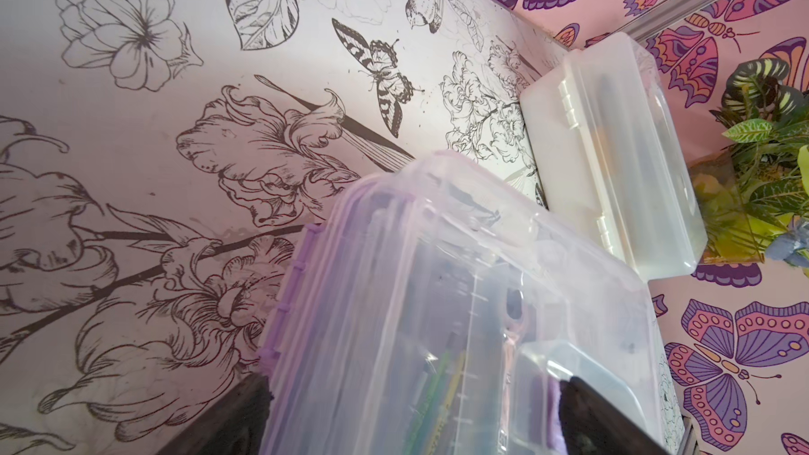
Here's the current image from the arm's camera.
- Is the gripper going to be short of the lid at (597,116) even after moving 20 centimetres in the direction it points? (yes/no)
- yes
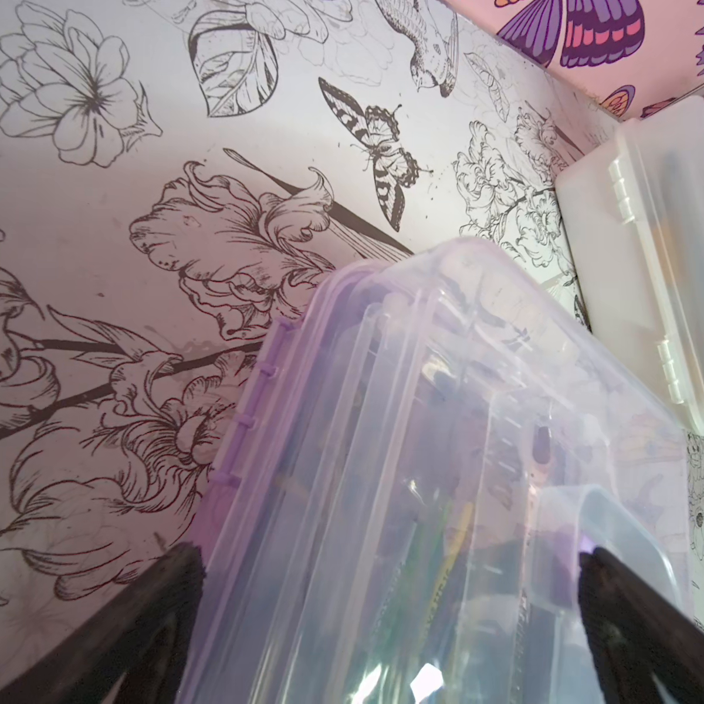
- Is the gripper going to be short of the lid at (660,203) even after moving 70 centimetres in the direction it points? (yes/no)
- no
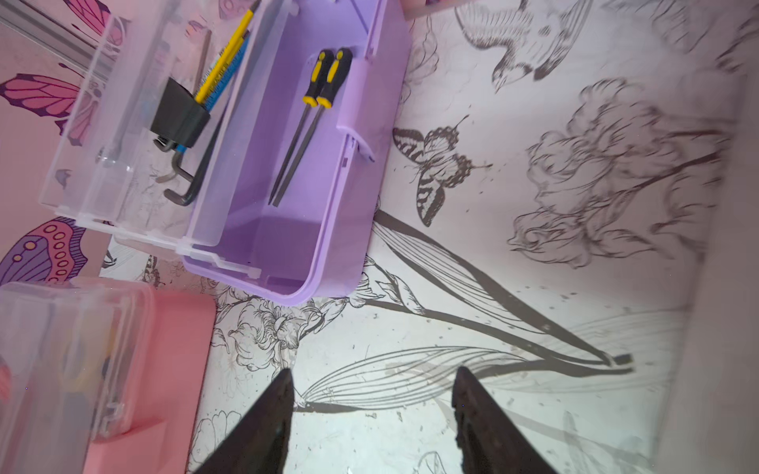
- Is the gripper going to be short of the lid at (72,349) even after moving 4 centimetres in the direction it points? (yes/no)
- yes
